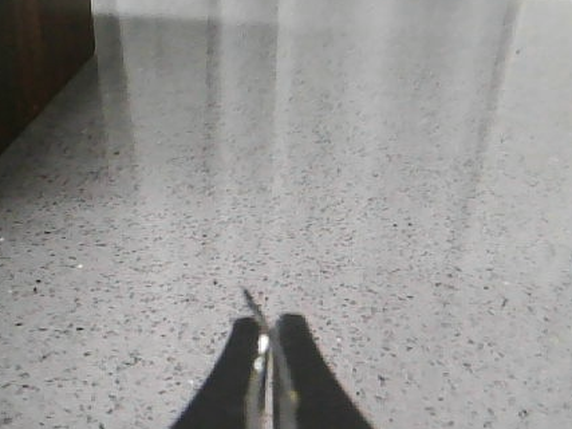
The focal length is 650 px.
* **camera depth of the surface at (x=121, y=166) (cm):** 36
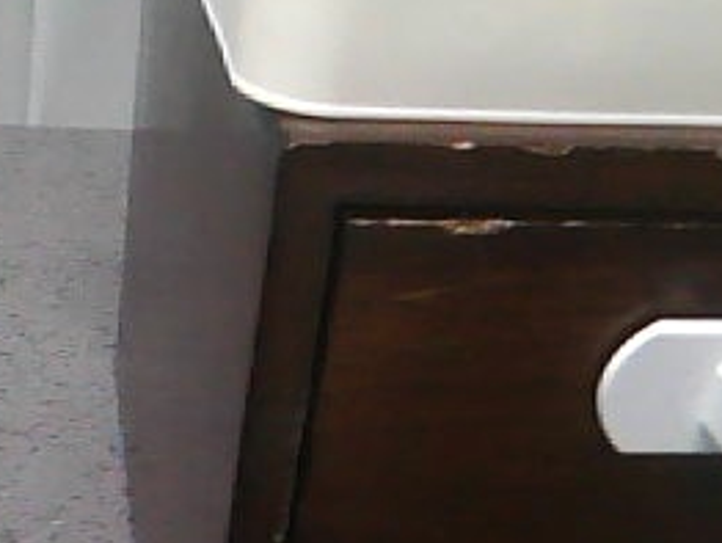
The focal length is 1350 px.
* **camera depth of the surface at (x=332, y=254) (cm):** 25
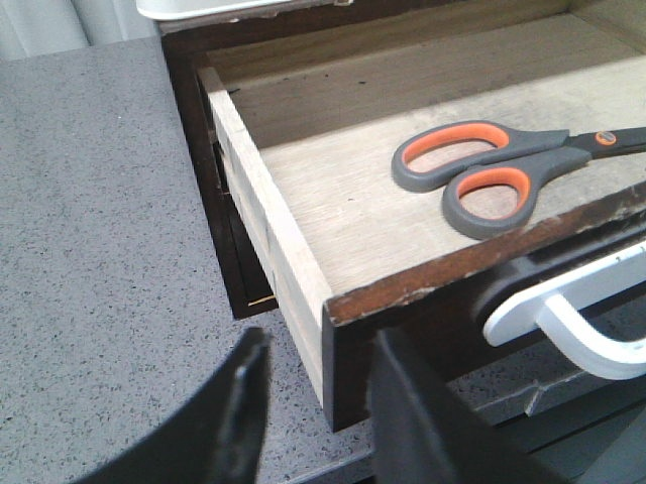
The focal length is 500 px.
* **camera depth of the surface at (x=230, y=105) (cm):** 23
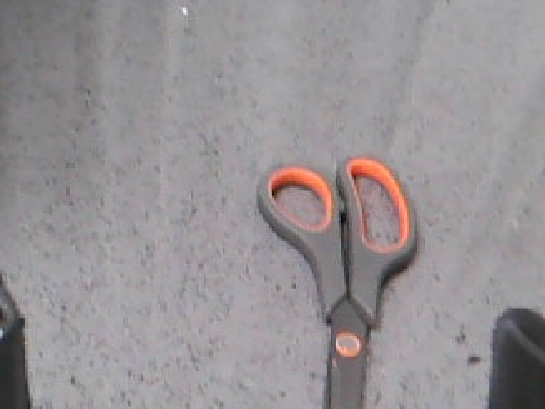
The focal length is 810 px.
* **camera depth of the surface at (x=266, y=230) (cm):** 39
